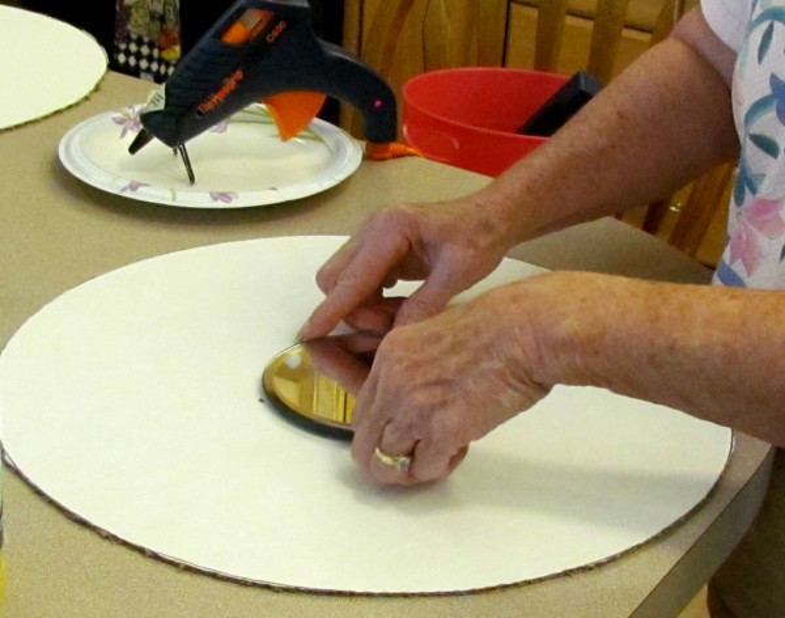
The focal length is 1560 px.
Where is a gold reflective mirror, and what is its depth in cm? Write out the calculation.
Location: (321, 381)
Edges: (280, 413), (380, 335)
Apparent span = √((380 - 280)² + (413 - 335)²) = 127 px
Real span ≈ 7.3 cm
Distance from the camera = focal length · real span / apparent span = 1560 · 7.3 / 127 = 89.7 cm
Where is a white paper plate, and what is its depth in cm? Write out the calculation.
Location: (213, 160)
Edges: (62, 157), (357, 163)
Apparent span = √((357 - 62)² + (163 - 157)²) = 295 px
Real span ≈ 21.8 cm
Distance from the camera = focal length · real span / apparent span = 1560 · 21.8 / 295 = 115.3 cm
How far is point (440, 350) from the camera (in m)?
0.859
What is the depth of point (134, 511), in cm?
80.6
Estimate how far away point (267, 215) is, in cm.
109.3
